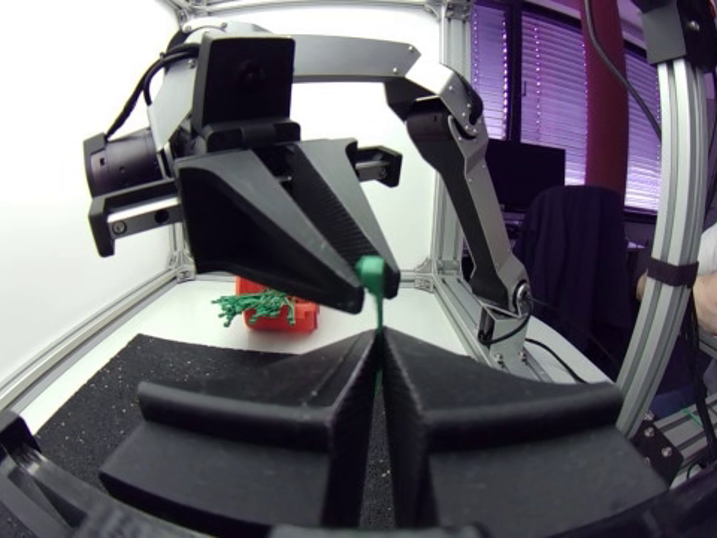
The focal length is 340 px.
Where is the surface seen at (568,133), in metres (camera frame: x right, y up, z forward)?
(1.786, 1.132, 2.320)

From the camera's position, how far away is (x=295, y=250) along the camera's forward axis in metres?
0.100

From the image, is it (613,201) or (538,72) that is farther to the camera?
(538,72)

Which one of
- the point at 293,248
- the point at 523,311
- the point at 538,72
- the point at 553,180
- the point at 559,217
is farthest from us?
the point at 538,72

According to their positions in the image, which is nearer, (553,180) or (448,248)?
(448,248)

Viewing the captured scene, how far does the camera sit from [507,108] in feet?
7.568

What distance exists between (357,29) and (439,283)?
675 millimetres

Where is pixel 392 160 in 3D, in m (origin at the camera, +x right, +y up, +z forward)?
(0.019, 0.061, 0.183)

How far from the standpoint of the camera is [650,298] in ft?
0.594

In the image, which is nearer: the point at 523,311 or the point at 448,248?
the point at 523,311

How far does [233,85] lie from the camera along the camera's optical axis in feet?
0.441

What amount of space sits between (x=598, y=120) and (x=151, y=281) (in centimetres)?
273.2

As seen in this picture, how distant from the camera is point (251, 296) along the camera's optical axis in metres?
0.559

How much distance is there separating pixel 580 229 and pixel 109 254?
1.212 metres

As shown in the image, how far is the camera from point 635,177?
2.475 m

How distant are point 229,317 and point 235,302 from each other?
0.044 m

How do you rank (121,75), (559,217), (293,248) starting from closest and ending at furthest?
1. (293,248)
2. (121,75)
3. (559,217)

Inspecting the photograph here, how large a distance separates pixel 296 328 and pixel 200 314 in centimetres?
22.4

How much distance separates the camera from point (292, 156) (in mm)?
144

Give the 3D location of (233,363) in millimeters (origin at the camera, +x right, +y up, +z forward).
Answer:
(-190, -146, 479)

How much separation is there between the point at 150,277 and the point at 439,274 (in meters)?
0.743

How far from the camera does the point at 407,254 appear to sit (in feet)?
2.922

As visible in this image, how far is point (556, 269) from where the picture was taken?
0.963 meters
